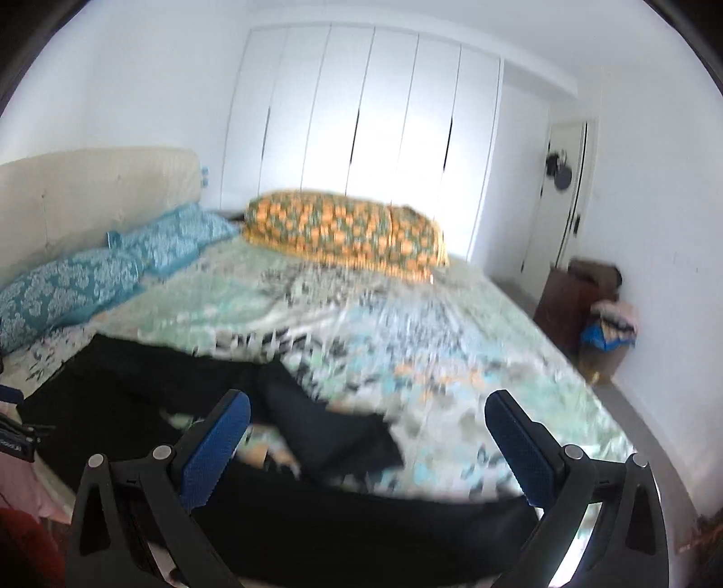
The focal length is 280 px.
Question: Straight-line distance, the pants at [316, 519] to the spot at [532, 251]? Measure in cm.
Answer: 332.9

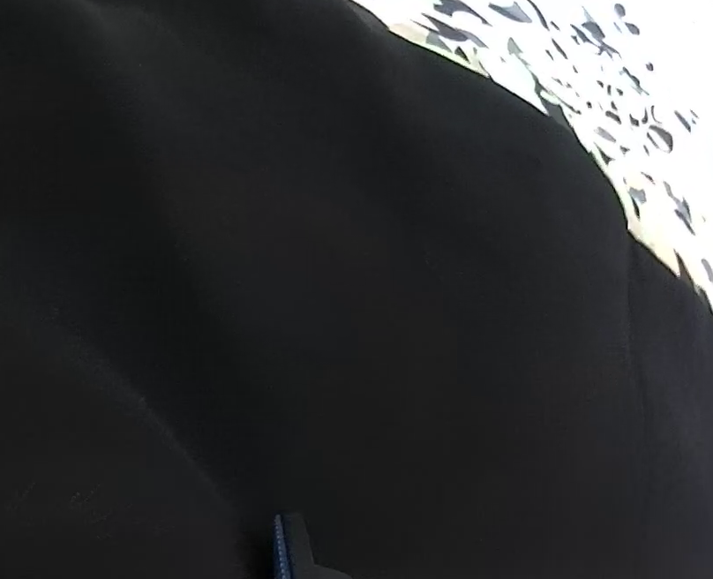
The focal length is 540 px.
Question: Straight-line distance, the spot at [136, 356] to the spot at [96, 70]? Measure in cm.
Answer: 7.5

